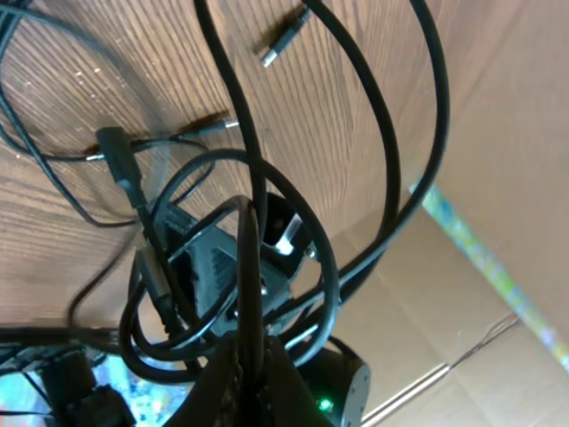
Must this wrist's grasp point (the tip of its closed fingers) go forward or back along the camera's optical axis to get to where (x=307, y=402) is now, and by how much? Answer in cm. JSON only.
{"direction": "back", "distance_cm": 3.3}

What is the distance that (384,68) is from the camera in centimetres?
43.0

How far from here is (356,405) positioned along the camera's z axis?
30.6cm

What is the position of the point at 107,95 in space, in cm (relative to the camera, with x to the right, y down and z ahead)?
(-11.5, -7.7, 24.2)

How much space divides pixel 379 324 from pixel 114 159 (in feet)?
2.960

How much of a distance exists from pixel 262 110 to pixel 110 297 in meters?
0.354

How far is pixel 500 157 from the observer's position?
0.736 metres

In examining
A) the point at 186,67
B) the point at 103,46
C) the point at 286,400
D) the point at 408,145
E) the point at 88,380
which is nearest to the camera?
the point at 286,400

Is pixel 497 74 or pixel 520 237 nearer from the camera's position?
pixel 497 74

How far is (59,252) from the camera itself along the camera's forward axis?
1.176 feet

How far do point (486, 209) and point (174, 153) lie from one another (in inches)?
30.84

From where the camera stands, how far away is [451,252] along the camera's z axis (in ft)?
3.473

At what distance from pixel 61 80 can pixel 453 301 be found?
1031mm

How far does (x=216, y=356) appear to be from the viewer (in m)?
0.076

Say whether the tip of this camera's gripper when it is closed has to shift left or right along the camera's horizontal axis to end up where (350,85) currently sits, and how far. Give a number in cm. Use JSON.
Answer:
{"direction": "right", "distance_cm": 7.8}

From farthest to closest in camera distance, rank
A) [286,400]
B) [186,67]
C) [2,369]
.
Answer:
[2,369] > [186,67] > [286,400]

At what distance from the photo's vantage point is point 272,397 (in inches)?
2.43

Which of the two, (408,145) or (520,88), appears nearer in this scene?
(520,88)

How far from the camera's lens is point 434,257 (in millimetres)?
1057

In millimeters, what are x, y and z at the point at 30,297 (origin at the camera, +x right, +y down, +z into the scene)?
(-277, 91, 397)

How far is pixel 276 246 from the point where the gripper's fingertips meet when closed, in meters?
0.206

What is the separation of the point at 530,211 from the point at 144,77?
763 mm

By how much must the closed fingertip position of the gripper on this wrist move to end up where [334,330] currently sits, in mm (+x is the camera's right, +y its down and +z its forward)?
(138, 271, 924)

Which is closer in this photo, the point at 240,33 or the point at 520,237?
the point at 240,33

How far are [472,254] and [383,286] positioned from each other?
9.77 inches

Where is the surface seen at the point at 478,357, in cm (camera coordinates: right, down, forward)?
(47.6, 35.6, 98.2)

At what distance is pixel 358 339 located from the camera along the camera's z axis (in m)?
1.009
